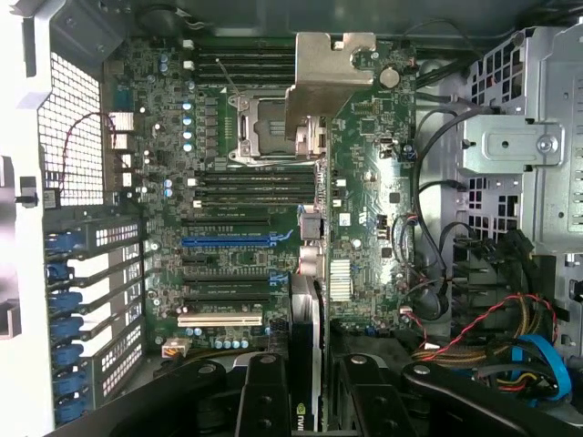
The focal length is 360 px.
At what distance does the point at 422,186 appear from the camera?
38.6 centimetres

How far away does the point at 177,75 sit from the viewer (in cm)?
36.0

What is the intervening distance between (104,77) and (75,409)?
280 millimetres

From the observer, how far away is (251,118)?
36.1 cm

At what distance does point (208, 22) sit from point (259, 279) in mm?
256

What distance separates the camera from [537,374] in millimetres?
289

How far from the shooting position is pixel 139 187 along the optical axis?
36.5cm

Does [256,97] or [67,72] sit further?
[256,97]

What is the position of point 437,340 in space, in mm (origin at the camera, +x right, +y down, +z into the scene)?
(148, 118, 360)

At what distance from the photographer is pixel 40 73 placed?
8.96 inches

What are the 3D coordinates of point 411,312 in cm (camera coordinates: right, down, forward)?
(12.8, 9.5, 37.8)

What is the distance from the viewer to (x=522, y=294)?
0.298 metres

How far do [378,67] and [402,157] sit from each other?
0.314ft

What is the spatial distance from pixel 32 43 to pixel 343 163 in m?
0.269

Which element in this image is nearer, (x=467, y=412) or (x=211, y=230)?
(x=467, y=412)

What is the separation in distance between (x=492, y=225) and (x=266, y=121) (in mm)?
245

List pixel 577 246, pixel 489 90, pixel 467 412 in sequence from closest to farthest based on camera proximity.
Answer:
pixel 467 412 → pixel 577 246 → pixel 489 90

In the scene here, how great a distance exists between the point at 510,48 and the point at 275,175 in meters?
0.245

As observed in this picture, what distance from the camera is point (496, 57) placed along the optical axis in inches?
13.36

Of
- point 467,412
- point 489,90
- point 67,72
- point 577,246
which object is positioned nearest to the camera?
point 467,412

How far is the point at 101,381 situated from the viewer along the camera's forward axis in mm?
279

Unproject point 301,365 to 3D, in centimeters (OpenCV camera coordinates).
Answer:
(0.4, 5.0, 12.5)

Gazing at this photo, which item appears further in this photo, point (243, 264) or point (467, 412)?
point (243, 264)
